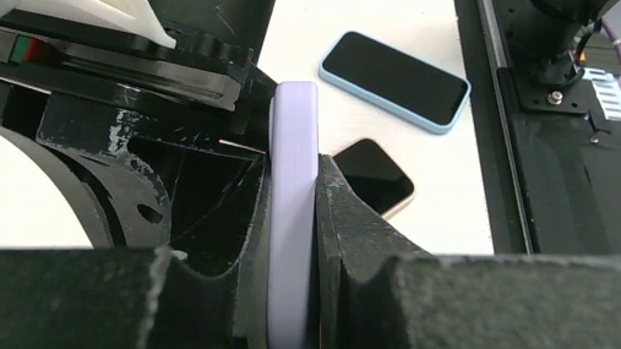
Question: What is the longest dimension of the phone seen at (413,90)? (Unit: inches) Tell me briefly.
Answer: Roughly 5.9 in at its longest.

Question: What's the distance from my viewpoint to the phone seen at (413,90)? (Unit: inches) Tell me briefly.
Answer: I'd estimate 19.4 in.

